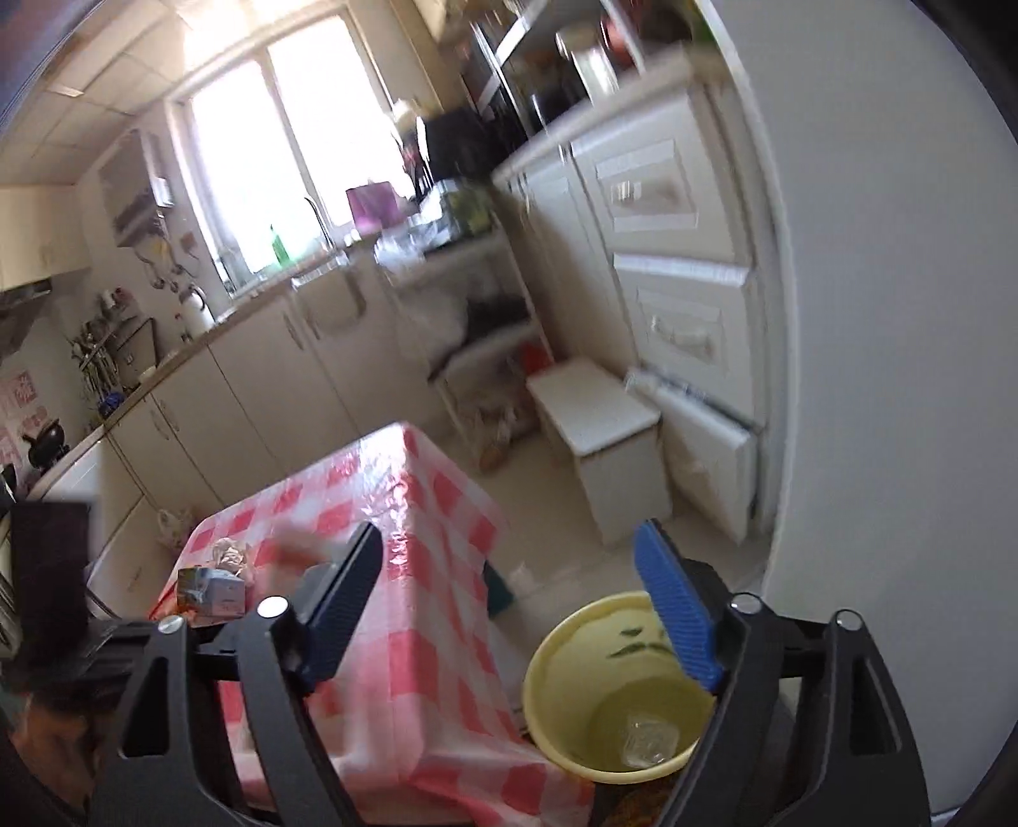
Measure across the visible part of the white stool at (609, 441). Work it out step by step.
Physical span: about 17.7 cm
Edges: (573, 461), (660, 414)
Span in pixels = sqrt((660 - 573)^2 + (461 - 414)^2) = 99 px
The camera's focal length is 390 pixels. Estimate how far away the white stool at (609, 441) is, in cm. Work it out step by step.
Distance from the camera = focal length * physical span / span in pixels = 390 * 17.7 / 99 = 69.7 cm
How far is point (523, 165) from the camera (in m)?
0.76
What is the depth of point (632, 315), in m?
0.69
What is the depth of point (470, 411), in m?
1.23
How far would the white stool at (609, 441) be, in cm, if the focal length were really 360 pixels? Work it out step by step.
Distance from the camera = focal length * physical span / span in pixels = 360 * 17.7 / 99 = 64.4 cm
